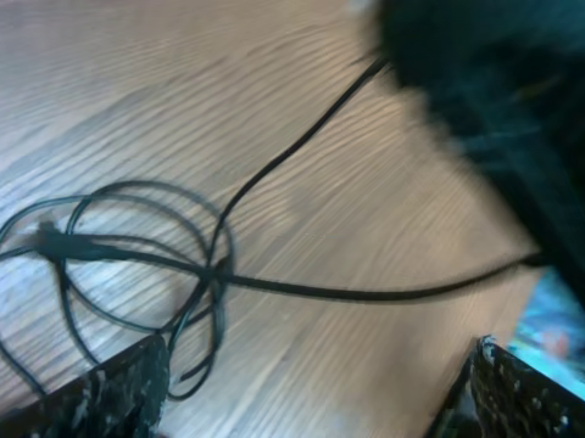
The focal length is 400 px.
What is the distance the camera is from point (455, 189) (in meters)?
0.604

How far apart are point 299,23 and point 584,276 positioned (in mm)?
518

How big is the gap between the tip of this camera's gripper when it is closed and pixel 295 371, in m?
0.322

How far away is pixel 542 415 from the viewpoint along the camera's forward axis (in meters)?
0.063

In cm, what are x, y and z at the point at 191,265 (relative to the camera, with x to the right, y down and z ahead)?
(-9.0, 4.3, 36.9)

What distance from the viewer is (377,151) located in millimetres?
532

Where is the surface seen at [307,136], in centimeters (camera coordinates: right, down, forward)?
(1.9, -9.9, 47.6)

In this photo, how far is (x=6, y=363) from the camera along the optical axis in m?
0.288

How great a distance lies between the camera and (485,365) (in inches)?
3.37

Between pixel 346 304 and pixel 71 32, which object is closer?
pixel 71 32

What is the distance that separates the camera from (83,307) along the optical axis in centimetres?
31.9

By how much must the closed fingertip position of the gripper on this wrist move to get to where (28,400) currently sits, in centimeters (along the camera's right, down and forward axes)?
(-18.9, 9.3, 19.4)

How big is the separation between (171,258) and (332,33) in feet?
1.244

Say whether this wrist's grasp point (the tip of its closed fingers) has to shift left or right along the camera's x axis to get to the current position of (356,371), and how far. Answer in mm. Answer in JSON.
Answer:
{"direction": "right", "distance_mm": 64}

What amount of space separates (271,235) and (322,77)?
0.230 metres

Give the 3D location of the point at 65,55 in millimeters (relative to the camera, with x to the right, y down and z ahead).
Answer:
(-195, -142, 358)

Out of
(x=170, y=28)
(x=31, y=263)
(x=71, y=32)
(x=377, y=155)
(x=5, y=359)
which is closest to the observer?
(x=5, y=359)

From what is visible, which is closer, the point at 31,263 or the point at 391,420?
the point at 31,263

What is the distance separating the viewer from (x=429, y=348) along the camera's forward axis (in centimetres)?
49.5

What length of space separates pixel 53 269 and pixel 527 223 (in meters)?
0.333

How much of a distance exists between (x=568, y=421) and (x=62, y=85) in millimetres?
403

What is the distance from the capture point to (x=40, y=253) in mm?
313

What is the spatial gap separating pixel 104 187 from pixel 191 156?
0.085 meters

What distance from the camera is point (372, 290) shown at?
47.0cm

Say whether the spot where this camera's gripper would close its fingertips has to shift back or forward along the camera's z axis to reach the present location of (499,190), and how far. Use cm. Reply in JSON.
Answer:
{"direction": "back", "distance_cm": 2.2}

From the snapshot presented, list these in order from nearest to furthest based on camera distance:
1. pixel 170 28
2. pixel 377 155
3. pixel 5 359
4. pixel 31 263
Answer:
pixel 5 359 < pixel 31 263 < pixel 170 28 < pixel 377 155
